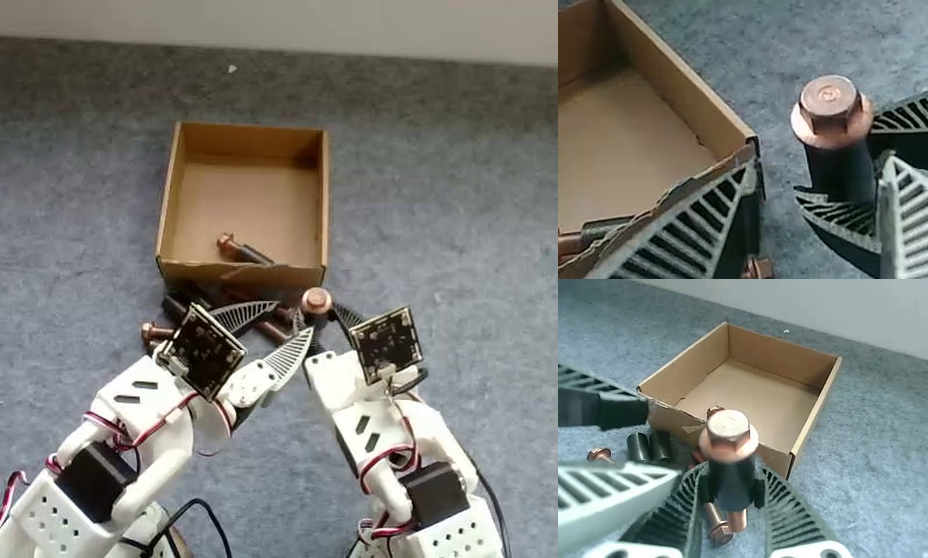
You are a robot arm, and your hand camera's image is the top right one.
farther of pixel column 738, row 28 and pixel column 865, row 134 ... Pixel column 738, row 28.
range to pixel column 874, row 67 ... 13.2 inches.
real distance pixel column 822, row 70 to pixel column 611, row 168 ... 5.3 inches.
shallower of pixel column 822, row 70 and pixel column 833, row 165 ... Pixel column 833, row 165.
